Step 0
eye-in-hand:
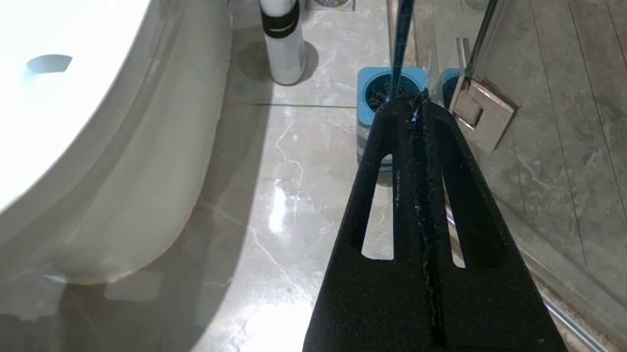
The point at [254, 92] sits 0.84 m from the camera.
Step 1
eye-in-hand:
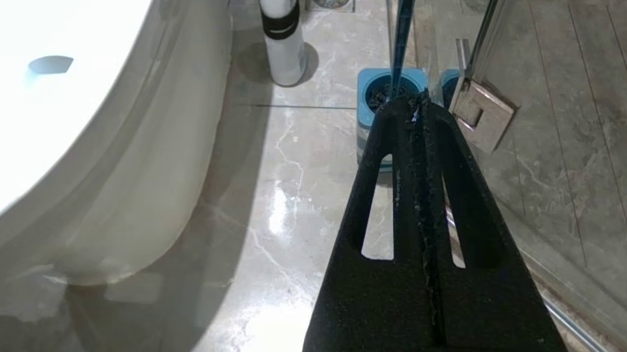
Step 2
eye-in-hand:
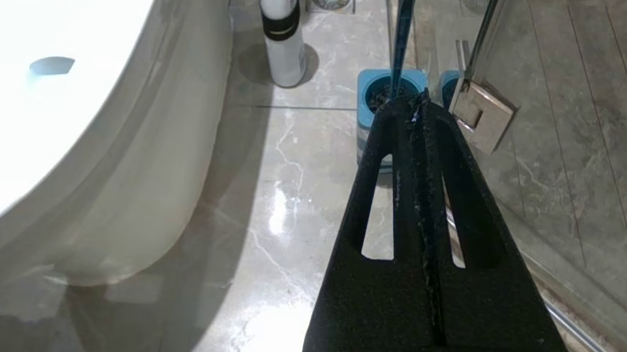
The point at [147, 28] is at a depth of 0.44 m.
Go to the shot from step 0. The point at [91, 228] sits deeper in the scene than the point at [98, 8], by 0.12 m.
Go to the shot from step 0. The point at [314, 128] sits 0.81 m from the camera.
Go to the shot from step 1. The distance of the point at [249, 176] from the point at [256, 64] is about 0.21 m.
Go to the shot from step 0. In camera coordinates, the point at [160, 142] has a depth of 0.62 m.
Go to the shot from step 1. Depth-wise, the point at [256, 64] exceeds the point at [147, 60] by 0.41 m.
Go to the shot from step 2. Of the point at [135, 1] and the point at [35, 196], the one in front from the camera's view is the point at [35, 196].
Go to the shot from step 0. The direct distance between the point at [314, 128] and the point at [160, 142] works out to 0.27 m.
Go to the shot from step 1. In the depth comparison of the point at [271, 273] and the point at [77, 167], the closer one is the point at [77, 167].
